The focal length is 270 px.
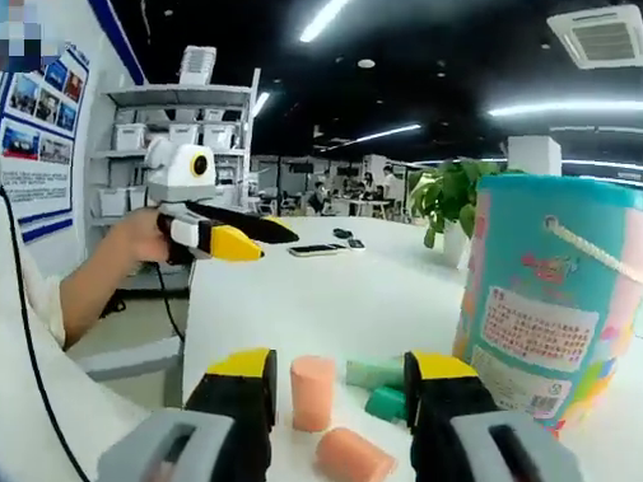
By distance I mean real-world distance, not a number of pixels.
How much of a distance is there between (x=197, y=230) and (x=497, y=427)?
244 mm

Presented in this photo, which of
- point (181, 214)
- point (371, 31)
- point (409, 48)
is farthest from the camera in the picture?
point (409, 48)

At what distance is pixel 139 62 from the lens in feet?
7.329

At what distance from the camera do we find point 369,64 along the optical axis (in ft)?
9.553

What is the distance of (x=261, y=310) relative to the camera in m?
0.388

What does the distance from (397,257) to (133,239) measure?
0.675m

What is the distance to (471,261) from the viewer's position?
0.758ft

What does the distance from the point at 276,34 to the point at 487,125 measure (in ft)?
13.678

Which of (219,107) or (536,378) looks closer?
(536,378)

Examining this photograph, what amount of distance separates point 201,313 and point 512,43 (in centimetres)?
327.7

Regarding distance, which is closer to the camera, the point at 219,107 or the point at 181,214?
the point at 181,214

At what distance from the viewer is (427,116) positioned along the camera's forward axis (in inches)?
170.87

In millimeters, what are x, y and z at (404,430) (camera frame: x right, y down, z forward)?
(64, 153, 167)

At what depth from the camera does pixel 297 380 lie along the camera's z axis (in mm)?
166

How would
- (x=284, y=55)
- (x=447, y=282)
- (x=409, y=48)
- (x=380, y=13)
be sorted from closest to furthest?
1. (x=447, y=282)
2. (x=380, y=13)
3. (x=409, y=48)
4. (x=284, y=55)

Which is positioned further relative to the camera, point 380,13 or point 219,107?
point 219,107

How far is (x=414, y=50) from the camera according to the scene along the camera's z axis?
239.3 cm

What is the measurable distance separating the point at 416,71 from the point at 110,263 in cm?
382.2

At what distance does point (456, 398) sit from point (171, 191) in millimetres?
293

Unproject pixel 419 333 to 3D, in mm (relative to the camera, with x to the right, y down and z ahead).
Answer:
(131, 126, 327)

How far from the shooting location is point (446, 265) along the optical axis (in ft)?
2.216

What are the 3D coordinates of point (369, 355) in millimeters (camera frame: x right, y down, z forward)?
(54, 131, 282)

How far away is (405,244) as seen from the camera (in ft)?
3.118
